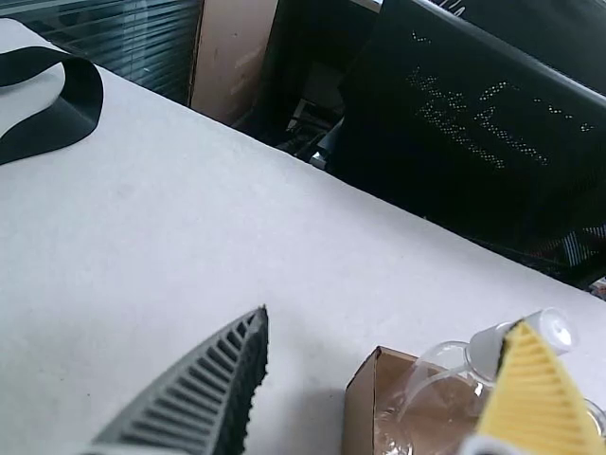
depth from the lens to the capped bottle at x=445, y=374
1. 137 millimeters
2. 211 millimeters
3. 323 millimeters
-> 2.
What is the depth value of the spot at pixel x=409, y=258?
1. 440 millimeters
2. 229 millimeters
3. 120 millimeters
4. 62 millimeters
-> 1.
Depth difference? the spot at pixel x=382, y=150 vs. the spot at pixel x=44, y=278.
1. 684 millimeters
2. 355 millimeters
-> 2.
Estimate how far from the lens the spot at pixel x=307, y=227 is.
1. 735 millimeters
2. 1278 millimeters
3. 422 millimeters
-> 3.
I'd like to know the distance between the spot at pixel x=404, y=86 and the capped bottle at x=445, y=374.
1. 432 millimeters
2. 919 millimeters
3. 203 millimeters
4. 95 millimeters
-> 1.
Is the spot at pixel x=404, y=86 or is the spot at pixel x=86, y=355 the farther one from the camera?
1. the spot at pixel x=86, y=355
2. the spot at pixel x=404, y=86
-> 2.
